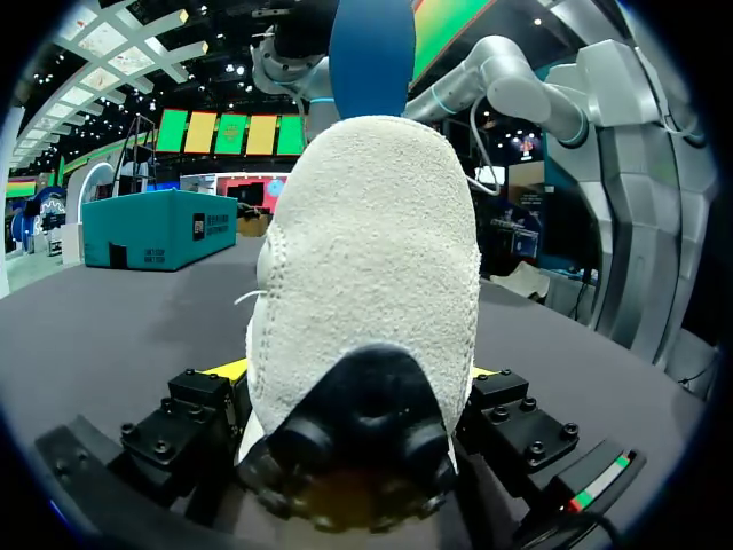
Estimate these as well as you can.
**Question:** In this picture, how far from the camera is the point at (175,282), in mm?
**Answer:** 284 millimeters.

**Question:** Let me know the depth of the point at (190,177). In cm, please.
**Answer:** 487.0 centimeters.

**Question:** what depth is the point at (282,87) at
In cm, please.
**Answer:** 30.0 centimeters.

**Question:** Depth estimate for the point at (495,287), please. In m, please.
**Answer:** 0.419 meters.

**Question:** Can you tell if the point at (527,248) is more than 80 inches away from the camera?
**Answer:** Yes.

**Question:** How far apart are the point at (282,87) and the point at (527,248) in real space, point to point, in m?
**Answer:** 5.024 meters.

